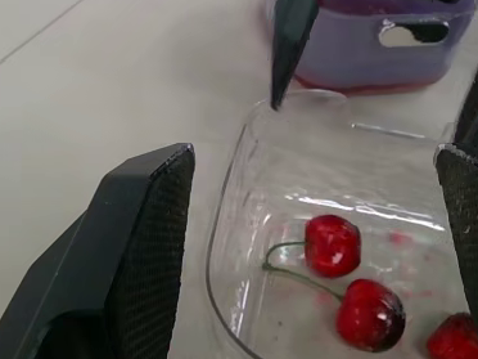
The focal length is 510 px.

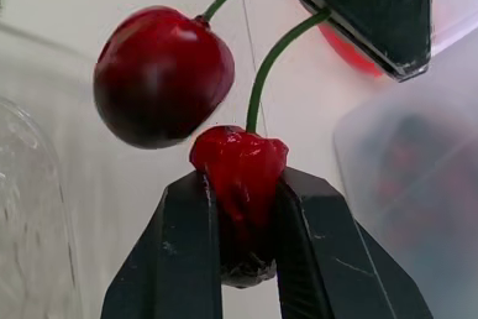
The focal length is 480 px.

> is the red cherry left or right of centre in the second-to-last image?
Right
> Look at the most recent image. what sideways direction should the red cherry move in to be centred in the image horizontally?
Right
